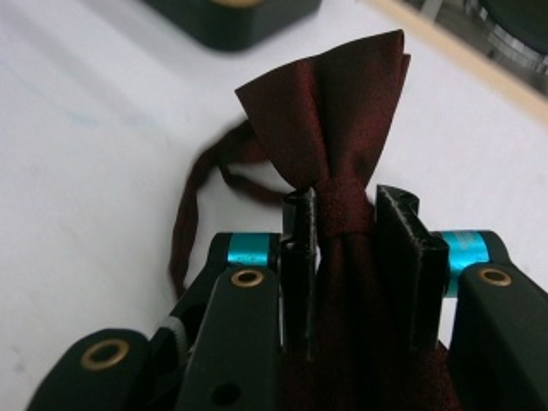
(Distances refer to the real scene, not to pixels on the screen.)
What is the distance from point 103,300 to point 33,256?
0.091 ft

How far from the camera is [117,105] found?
167mm

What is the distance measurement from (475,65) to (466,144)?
0.393 ft

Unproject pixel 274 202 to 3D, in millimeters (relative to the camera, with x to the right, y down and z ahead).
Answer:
(1, -1, 155)

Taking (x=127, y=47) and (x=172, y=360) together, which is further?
(x=127, y=47)

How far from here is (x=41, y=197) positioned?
0.458ft

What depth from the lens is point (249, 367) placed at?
49mm

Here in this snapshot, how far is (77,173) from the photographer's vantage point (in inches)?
5.79

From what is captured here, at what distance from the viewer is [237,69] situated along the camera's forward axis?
19.3 cm

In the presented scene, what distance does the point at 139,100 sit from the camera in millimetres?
171

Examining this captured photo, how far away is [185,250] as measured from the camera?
0.139 meters

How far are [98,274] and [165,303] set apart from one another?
2.4 cm

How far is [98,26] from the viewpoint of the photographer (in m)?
0.190

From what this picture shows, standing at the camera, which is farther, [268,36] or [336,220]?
[268,36]

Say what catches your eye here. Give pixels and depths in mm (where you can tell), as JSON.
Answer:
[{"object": "thin strap", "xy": [189, 206], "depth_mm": 148}, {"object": "dark red bow tie", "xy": [331, 103]}]

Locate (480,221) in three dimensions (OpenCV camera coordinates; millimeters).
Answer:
(101, 8, 172)

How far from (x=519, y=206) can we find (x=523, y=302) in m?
0.154

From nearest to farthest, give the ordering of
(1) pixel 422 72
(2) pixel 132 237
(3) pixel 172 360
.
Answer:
(3) pixel 172 360 → (2) pixel 132 237 → (1) pixel 422 72
